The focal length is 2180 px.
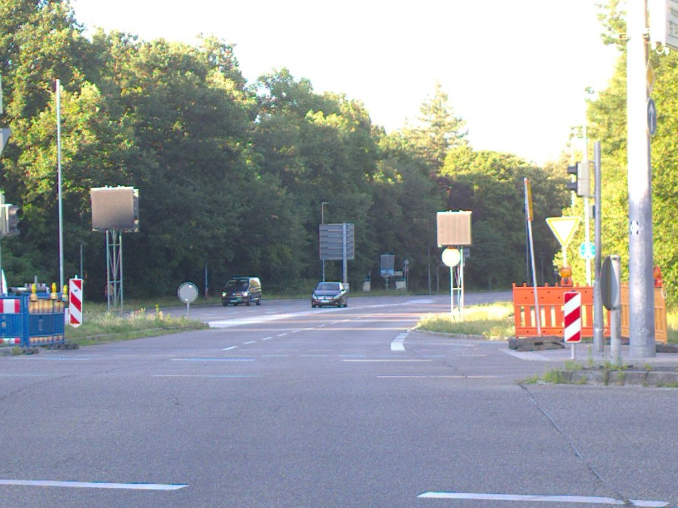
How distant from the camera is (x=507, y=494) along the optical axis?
13.4 meters

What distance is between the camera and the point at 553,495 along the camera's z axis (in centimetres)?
1331

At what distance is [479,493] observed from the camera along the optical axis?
1343 cm

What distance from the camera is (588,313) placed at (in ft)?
110

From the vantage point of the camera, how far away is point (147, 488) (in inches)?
549

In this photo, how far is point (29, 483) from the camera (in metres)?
14.3
